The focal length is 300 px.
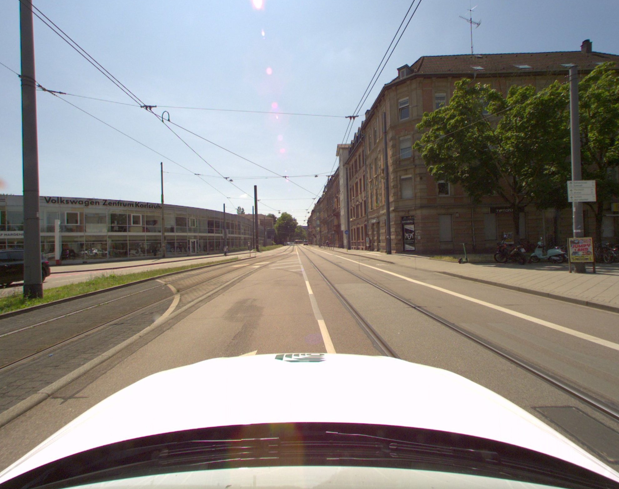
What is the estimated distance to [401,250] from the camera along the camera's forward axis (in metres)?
27.9

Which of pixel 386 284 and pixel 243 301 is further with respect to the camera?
pixel 386 284

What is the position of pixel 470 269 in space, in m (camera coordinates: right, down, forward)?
(7.19, 1.11, 13.97)

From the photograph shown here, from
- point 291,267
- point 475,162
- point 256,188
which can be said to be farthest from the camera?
point 256,188

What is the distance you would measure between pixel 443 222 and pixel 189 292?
23617mm

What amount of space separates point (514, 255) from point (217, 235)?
43160 millimetres

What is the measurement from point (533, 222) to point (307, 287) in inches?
1025

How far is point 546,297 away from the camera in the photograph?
801 cm

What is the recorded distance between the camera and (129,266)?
27.0 m

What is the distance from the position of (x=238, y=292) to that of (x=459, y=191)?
23841mm

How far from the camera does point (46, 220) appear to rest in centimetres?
3187

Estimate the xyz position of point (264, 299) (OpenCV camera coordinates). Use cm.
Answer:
(-121, 145, 802)

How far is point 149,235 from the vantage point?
3818 centimetres

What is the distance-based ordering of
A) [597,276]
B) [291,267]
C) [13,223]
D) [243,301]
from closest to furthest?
1. [243,301]
2. [597,276]
3. [291,267]
4. [13,223]

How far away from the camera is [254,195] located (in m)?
58.3

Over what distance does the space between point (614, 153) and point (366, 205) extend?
22930mm

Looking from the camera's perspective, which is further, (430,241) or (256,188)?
(256,188)

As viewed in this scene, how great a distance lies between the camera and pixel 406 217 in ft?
93.5

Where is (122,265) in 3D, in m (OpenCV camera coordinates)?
(-18.07, 1.99, 28.37)

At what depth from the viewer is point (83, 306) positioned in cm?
758

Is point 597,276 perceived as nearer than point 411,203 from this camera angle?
Yes

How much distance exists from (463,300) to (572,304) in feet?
7.23

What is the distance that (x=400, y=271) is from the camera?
15.1 metres
